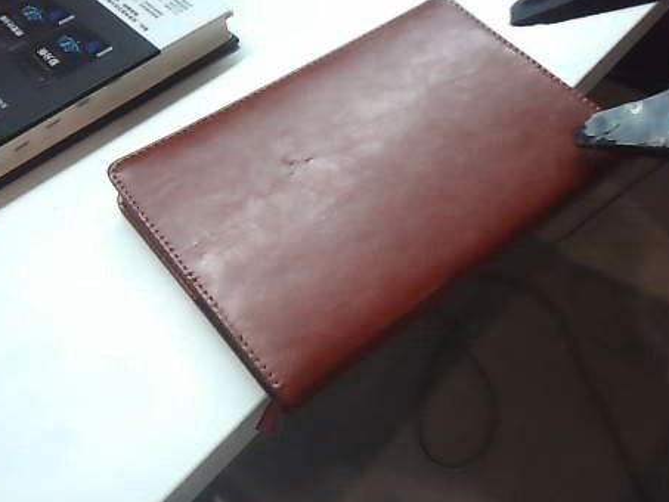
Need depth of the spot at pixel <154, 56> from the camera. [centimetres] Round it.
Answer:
36 centimetres
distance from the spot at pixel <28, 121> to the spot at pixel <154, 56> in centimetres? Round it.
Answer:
7 centimetres
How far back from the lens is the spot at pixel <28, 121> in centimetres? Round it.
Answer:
33 centimetres
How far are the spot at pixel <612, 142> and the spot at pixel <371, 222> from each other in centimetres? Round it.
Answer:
11 centimetres
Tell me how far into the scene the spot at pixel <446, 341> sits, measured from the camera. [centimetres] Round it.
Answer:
111 centimetres
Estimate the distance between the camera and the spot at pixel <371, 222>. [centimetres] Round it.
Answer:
30 centimetres
